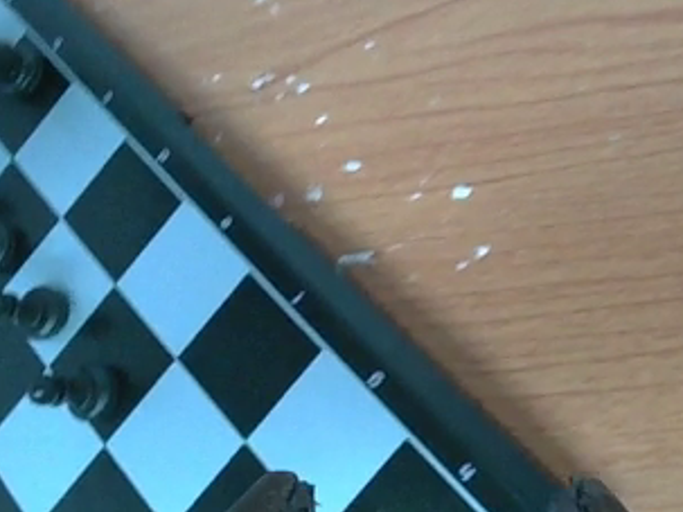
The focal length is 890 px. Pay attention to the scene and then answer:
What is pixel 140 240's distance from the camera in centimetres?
25.9

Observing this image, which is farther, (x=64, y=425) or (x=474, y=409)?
(x=64, y=425)

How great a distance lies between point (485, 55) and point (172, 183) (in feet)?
0.316

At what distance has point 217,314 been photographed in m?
0.243

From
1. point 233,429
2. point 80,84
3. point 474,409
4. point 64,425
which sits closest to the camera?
point 474,409

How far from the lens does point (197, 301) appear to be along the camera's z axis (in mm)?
247

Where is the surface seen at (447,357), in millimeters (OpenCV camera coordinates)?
(28, 26, 229)

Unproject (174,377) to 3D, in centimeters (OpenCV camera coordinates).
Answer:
(-4.4, 3.3, 24.5)

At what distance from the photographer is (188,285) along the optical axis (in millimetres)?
249

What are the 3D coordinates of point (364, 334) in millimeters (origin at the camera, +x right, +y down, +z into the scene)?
(6, 20, 223)

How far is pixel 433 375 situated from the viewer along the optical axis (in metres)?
0.215

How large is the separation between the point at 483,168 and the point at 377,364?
0.197 feet

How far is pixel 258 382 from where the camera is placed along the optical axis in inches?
9.17

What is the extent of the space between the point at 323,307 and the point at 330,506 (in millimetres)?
49

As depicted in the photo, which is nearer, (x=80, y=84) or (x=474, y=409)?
(x=474, y=409)

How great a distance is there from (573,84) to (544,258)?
47 millimetres

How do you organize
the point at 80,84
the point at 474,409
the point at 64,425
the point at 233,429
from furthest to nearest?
the point at 80,84
the point at 64,425
the point at 233,429
the point at 474,409

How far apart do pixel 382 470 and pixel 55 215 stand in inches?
5.17

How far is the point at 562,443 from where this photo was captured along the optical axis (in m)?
0.212

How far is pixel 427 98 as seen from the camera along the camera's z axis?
246mm

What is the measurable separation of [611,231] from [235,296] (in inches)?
3.95

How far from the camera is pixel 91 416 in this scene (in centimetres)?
24.8

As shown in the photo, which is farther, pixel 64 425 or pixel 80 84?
pixel 80 84
